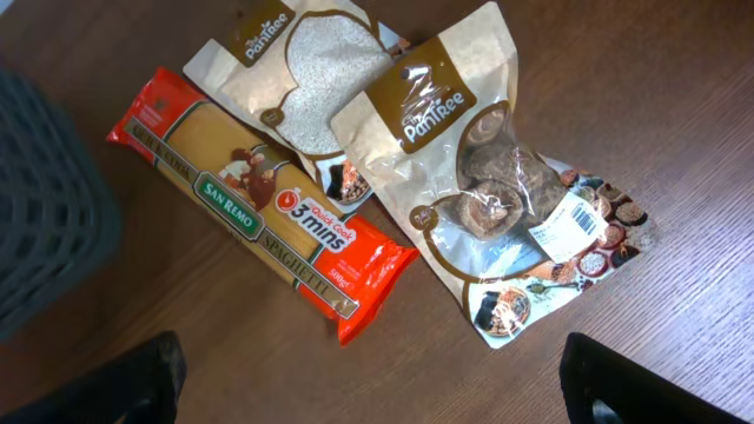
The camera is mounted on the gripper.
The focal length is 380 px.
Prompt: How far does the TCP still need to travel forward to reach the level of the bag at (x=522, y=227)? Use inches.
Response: Still 7.6 in.

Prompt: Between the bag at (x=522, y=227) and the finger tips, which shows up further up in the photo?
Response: In the photo, the bag at (x=522, y=227) appears further up.

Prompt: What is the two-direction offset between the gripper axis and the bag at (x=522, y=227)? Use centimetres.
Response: You'd move 11.4 cm right and 6.4 cm down.

